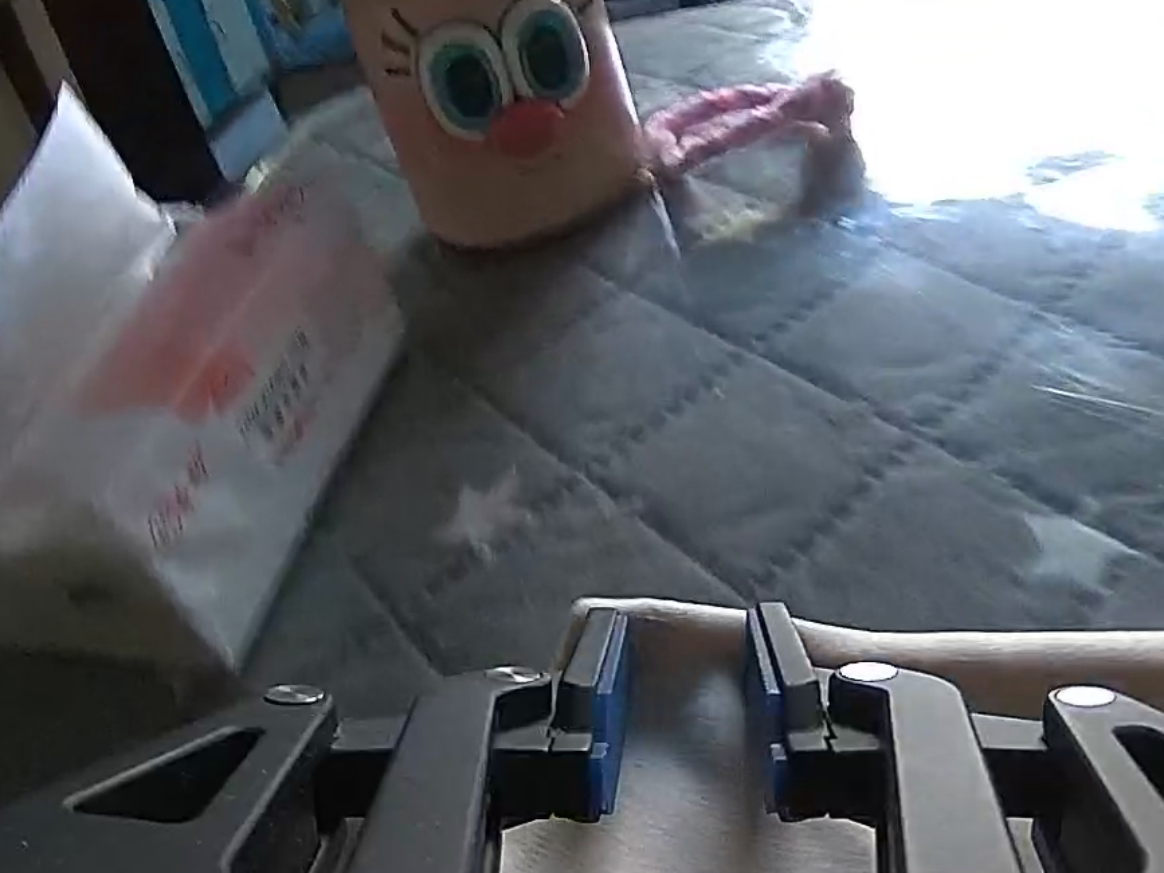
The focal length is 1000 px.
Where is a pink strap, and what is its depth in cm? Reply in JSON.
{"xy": [756, 118], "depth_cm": 31.9}
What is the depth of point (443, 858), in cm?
6.7
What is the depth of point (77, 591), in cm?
18.7
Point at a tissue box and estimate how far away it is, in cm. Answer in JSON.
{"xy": [192, 417], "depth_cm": 19.9}
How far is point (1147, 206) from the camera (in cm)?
26.0
